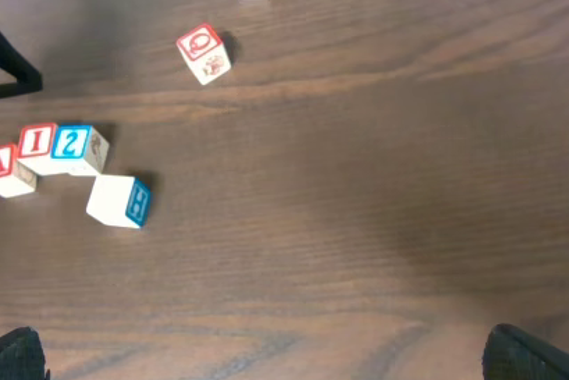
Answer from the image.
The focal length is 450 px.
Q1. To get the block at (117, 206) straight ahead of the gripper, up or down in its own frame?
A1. It's down.

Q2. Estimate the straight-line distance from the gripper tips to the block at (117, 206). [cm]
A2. About 24.4 centimetres straight-line.

